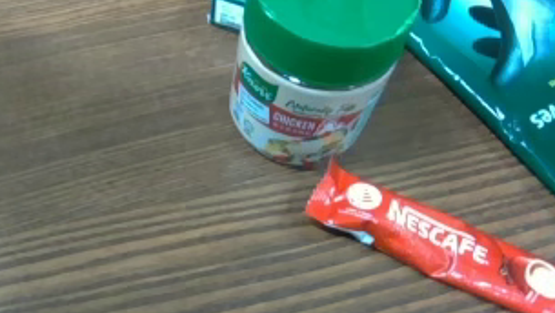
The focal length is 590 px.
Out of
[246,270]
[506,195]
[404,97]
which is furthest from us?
[404,97]

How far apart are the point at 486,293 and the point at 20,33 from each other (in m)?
0.262

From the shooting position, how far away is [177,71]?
30.9cm

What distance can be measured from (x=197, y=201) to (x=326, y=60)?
0.089 m

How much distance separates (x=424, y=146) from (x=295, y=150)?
0.234 ft

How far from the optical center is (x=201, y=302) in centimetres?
24.3

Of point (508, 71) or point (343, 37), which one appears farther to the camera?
point (508, 71)

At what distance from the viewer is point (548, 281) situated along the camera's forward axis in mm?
265

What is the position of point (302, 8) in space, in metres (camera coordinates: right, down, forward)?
(0.008, -0.055, 0.229)

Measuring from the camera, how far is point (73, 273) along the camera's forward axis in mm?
241

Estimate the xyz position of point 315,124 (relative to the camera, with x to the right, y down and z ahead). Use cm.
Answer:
(1.5, -1.3, 25.9)

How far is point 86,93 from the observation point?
29.2 centimetres

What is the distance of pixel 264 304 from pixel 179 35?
0.156 metres

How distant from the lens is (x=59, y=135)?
0.277 metres

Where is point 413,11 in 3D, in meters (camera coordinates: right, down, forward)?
(0.050, -0.054, 0.236)

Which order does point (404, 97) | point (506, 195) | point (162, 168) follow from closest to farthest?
point (162, 168) < point (506, 195) < point (404, 97)

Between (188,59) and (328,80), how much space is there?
4.18 inches

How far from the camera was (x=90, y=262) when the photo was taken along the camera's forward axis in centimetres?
24.4

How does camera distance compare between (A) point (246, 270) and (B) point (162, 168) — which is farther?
(B) point (162, 168)

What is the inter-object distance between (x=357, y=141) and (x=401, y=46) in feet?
0.237

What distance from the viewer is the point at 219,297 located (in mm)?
246

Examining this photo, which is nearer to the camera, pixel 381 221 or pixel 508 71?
pixel 381 221

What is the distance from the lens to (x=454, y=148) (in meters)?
0.308
